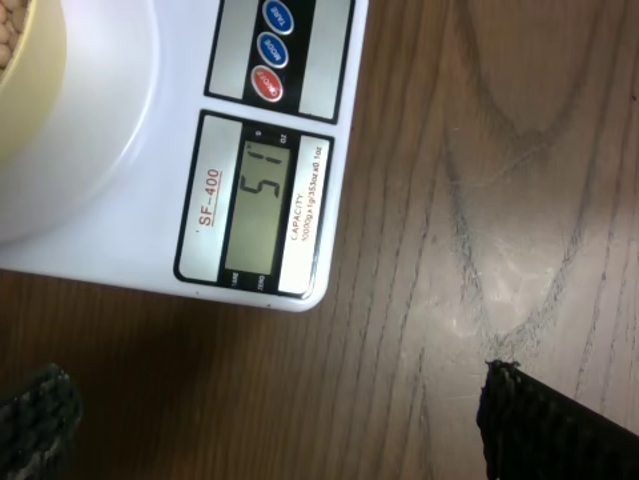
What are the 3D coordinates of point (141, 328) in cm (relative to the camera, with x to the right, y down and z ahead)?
(-7.7, 3.8, 18.1)

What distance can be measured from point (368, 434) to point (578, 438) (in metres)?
0.14

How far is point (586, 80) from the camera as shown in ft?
0.74

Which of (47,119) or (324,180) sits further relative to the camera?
(324,180)

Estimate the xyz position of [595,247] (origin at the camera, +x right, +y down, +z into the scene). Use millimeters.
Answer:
(132, 4, 219)

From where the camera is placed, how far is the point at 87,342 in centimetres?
17.6

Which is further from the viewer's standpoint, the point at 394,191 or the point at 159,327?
the point at 394,191

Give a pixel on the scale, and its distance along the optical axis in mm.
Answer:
(147, 187), 160 mm

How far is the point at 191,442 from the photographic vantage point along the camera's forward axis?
181 millimetres

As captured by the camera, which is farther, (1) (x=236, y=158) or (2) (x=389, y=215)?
(2) (x=389, y=215)

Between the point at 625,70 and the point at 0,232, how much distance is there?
0.29m

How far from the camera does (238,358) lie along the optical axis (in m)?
0.19

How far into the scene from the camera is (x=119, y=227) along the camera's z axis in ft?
0.51

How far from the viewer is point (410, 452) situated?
196 mm

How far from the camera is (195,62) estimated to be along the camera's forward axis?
0.552 ft

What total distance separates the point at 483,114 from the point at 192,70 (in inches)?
5.43

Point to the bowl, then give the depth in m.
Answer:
(39,94), 0.117 m

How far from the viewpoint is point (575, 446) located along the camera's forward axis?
70mm

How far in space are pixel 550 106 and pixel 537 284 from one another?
0.09 meters
